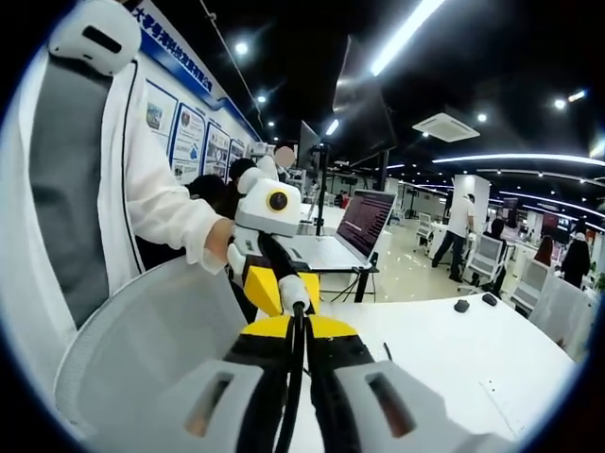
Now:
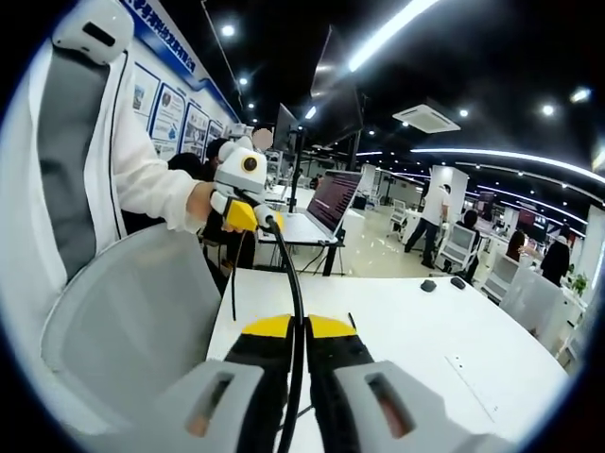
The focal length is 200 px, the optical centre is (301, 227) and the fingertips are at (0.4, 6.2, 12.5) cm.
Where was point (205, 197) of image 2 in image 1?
[224, 241]
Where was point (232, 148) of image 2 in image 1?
[255, 178]
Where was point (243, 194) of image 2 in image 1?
[271, 241]
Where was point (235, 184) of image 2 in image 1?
[260, 227]
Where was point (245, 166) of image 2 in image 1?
[271, 204]
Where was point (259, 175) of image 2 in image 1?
[289, 213]
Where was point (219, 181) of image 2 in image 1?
[240, 225]
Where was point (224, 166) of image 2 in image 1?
[246, 203]
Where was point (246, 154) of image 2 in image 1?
[271, 187]
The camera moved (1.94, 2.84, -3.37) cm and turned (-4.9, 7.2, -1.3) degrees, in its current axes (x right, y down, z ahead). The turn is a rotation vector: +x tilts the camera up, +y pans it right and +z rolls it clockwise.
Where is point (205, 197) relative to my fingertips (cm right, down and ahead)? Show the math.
Match in image 1: (224, 241)
Lens distortion: too large to triangulate
Depth by eye ≈ 29.9 cm
Right of the camera ≈ -15.8 cm
Down from the camera ≈ -4.9 cm
Offset = (right, down, depth) - fingertips = (-15.8, -4.9, 29.9) - (0.4, 6.2, 12.5) = (-16.2, -11.1, 17.4) cm
If I closed now, would that point be between the fingertips? no
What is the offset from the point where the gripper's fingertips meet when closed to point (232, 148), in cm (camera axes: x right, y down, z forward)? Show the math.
Match in image 1: (255, 178)
Lens distortion: small
With the camera's turn undone = (255, 178) rotated by (4.9, -7.2, 1.3) degrees = (227, 156)
Disparity in y = 156 - 148 = 8 px, too small to triangulate
Depth by eye ≈ 28.1 cm
Right of the camera ≈ -10.9 cm
Down from the camera ≈ -12.4 cm
Offset = (right, down, depth) - fingertips = (-10.9, -12.4, 28.1) - (0.4, 6.2, 12.5) = (-11.3, -18.6, 15.6) cm
If I closed now, would that point be between the fingertips? no
